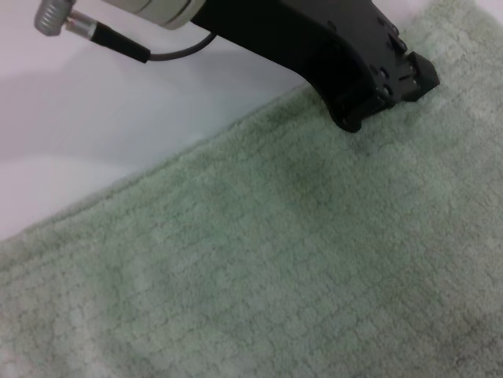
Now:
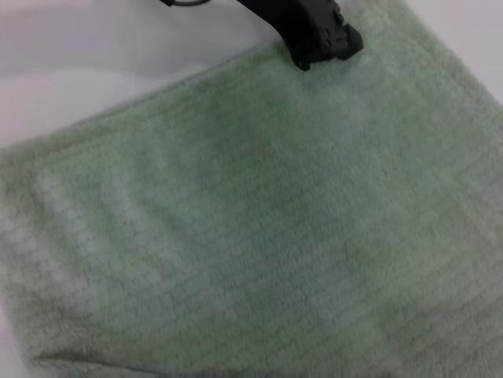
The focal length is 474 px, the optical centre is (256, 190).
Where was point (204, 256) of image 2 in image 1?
out of view
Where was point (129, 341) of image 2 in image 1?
out of view
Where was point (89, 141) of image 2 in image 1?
[41, 256]
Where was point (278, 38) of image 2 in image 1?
[309, 86]
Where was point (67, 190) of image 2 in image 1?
[6, 335]
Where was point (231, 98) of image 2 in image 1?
[244, 176]
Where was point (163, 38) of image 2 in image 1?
[151, 99]
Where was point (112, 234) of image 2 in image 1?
out of view
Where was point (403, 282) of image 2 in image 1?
out of view
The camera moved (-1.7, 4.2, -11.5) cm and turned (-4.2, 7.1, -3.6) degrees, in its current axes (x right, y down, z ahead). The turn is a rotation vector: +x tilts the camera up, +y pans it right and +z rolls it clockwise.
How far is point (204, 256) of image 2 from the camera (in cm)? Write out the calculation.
In image 1: out of view, so can't triangulate
Depth by eye: about 31.0 cm
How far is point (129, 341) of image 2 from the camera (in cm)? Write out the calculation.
In image 1: out of view, so can't triangulate
Depth by eye: about 29.0 cm
